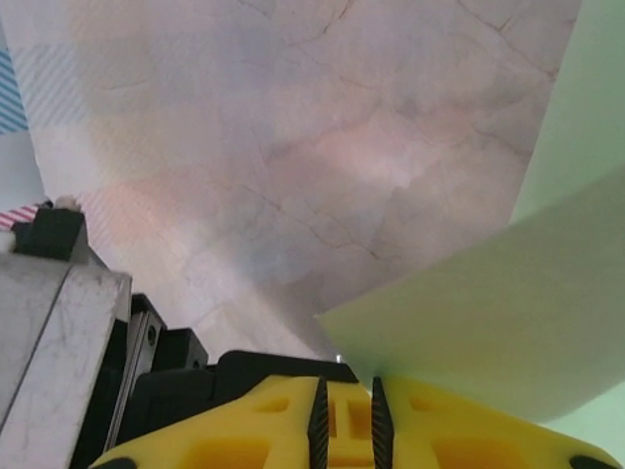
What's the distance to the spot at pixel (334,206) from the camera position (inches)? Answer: 6.6 in
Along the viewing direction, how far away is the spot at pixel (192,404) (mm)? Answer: 135 mm
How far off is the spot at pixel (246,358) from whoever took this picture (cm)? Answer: 14.4 cm
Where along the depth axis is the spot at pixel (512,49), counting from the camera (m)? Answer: 0.102 m
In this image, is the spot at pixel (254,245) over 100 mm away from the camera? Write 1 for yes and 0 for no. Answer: 1
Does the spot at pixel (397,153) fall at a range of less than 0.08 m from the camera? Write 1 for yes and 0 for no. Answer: 0
